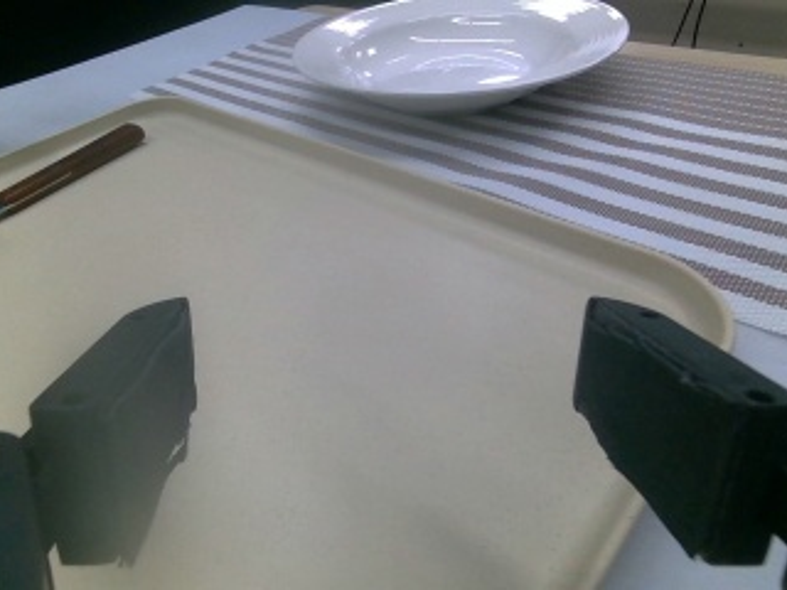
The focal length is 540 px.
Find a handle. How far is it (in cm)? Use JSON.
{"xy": [124, 138], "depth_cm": 33.7}
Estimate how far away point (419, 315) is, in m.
0.199
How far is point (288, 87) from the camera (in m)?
0.401
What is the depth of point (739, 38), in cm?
115.0
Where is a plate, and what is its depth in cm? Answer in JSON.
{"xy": [431, 55], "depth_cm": 40.0}
